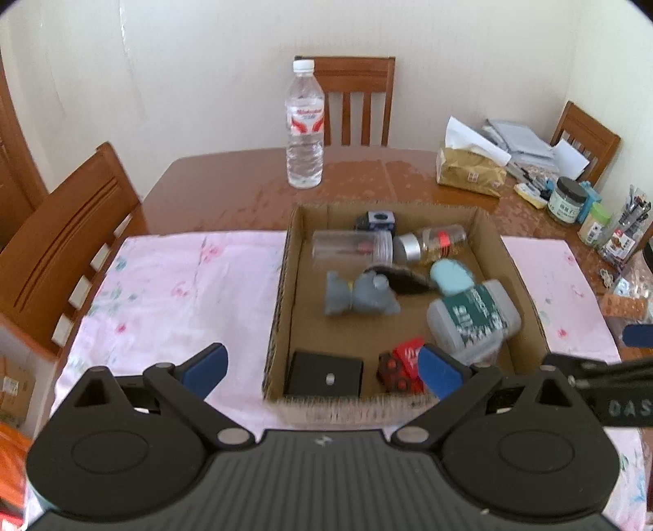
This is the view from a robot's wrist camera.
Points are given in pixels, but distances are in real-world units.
> Length of the straight line joining point (394, 153) and point (486, 235)? Roughly is fine. Use a full sentence.
The straight-line distance between point (394, 153) and point (486, 235) is 34 centimetres.
> i need the depth for point (467, 357)
Roughly is fine. Use a full sentence.
Point (467, 357) has a depth from the camera of 24 centimetres.
> Looking at this photo, what's the depth of point (200, 137)? Roughly is fine. Use a full sentence.
The picture puts point (200, 137) at a depth of 121 centimetres.
